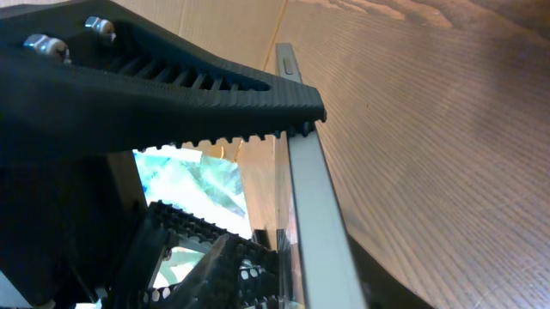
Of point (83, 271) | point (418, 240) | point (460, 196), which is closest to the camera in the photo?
point (83, 271)

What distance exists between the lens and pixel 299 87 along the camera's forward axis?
0.071 metres

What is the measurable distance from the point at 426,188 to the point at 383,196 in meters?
0.046

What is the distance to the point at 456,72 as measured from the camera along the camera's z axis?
20.6 cm

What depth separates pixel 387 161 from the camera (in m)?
0.257

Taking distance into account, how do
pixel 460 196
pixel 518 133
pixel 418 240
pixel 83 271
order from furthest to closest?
pixel 418 240, pixel 460 196, pixel 518 133, pixel 83 271

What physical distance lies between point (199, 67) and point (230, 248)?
0.197 feet

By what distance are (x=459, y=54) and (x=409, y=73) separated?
0.046 m

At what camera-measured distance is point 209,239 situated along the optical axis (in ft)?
0.433

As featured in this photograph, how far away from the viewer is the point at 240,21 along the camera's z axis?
643 millimetres

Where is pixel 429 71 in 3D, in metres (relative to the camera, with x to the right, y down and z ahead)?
(0.130, -0.068, 0.230)

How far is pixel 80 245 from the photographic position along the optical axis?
0.310 feet

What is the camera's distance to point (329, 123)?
0.367 meters

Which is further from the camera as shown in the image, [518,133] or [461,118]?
[461,118]

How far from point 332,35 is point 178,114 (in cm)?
39.9

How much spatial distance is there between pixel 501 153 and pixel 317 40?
1.115ft

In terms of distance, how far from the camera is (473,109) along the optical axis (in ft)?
0.621

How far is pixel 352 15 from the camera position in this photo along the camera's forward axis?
35.9 centimetres

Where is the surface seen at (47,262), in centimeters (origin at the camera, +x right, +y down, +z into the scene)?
(-6.4, 3.1, 7.9)

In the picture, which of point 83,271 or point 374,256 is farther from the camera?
point 374,256

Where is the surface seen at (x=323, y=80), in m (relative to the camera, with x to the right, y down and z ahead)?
(0.074, -0.106, 0.404)

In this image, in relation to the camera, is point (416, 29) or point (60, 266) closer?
point (60, 266)

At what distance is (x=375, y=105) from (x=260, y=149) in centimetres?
36.8
